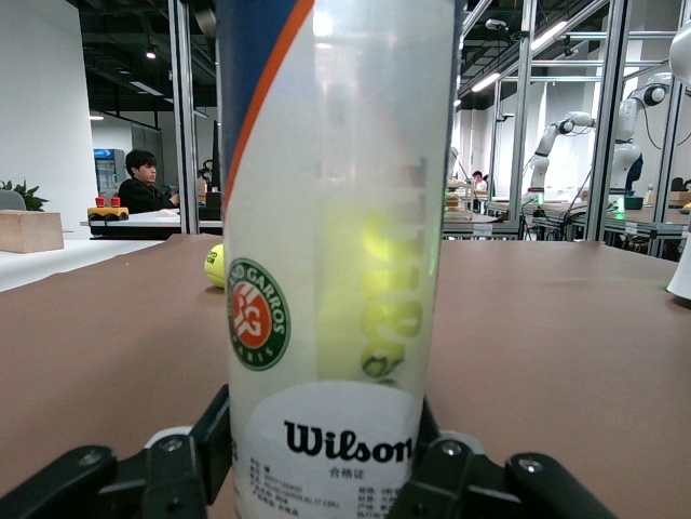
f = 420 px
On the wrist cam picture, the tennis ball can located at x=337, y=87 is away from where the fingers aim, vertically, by 4 inches up.
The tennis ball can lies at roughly 4 inches from the camera.
